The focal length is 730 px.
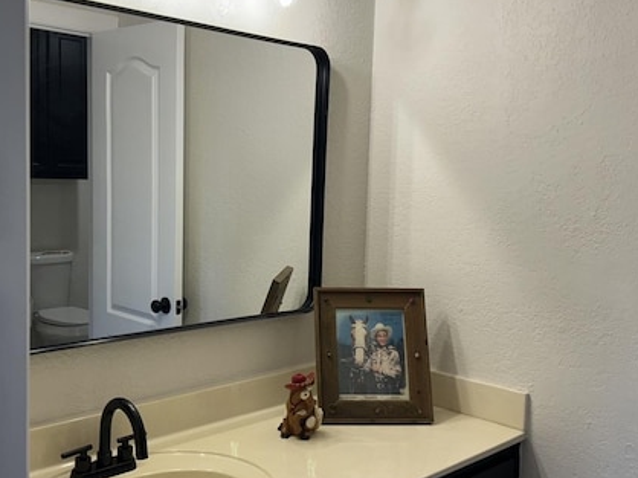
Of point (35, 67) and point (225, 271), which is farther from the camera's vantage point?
point (225, 271)

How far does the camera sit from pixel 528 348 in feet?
5.96

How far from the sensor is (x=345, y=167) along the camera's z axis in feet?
6.75

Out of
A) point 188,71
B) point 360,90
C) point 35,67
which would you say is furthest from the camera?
point 360,90

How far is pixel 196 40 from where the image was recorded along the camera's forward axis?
1.67m

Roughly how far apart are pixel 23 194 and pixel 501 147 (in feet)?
4.55

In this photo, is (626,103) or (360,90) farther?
(360,90)

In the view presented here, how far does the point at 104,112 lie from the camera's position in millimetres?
1518

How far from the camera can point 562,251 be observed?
5.71ft

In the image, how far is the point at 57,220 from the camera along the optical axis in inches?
57.5

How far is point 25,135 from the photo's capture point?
2.16 ft

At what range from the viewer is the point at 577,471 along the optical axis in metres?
1.75

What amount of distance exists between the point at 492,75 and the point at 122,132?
91 centimetres

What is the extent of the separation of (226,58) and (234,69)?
34mm

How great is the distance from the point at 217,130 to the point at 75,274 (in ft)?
1.63

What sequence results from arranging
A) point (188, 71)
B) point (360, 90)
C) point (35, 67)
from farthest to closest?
point (360, 90) > point (188, 71) > point (35, 67)

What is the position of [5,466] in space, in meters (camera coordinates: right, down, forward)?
(-0.30, 0.22, 0.68)

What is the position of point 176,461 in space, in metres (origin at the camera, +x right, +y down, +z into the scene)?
(-0.30, 0.47, 1.54)

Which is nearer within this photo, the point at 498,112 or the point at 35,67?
the point at 35,67

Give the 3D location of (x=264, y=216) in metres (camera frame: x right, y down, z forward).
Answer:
(-0.14, -0.06, 1.87)

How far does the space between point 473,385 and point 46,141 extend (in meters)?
1.21

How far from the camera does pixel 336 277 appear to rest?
2.07 m

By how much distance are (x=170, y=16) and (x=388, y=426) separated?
3.63ft
